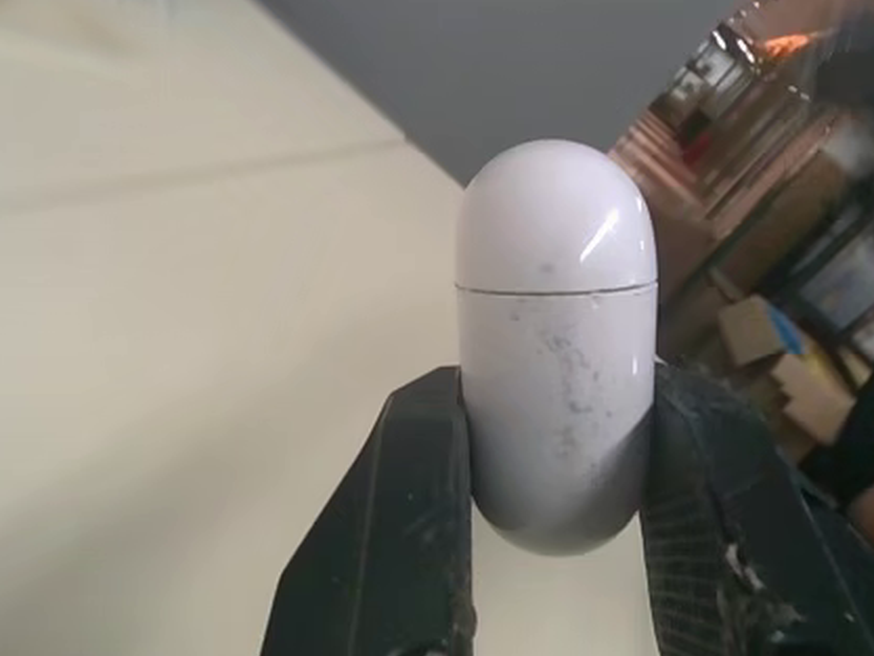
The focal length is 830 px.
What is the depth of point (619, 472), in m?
0.08
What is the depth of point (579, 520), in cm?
8.1
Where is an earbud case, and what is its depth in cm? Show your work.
Pixel: (558, 342)
Endpoints: (557, 141), (557, 554)
Apparent size = 554 - 141 = 413 px
Physical size ~ 4.2 cm
Distance = focal length * physical size / apparent size = 830 * 4.2 / 413 = 8.4 cm
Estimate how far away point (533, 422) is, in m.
0.08
